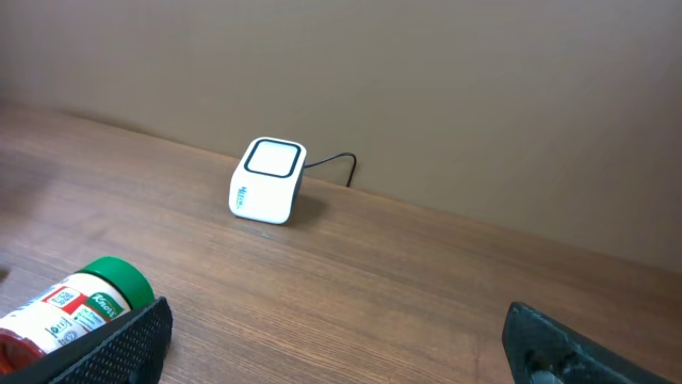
If the robot exchanged the positions of the white barcode scanner at [269, 172] and the jar at [108, 289], would the jar at [108, 289] appear on the left or right of the white barcode scanner at [269, 172]?
Answer: right
If x were measured rightward from the left edge, which of the jar at [108, 289] and the image centre would have the higher x, the object or the centre?
Answer: the centre
Counting the white barcode scanner at [269, 172] and the green lid at [110, 268], how many lie further right in the image than the green lid at [110, 268]: one or none?
Answer: one
Making a collage where they overlap and the real depth order is kept, which of the white barcode scanner at [269, 172] or the jar at [108, 289] goes behind?
Answer: the white barcode scanner
In OpenGL-style texture coordinates with v = 0 at the bottom of the image, which has the greater v, the green lid at [110, 268] or the white barcode scanner at [269, 172]?
Answer: the white barcode scanner
